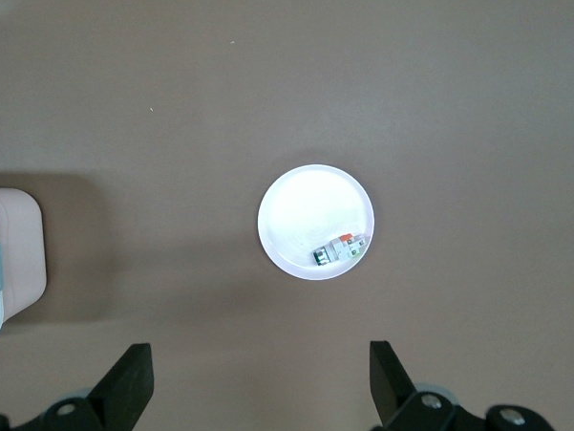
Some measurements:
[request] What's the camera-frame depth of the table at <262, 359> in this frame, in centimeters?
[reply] It's 63.0 centimeters away.
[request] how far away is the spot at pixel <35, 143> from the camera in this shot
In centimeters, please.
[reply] Around 60.0 centimeters.
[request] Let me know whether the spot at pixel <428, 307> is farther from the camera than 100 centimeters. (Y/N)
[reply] N.
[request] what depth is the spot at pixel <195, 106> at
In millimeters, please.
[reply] Maybe 588 millimeters.
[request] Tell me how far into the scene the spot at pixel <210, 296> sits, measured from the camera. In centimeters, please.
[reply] Looks like 62.0 centimeters.
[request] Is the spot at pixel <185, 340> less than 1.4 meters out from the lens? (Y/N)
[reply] Y.
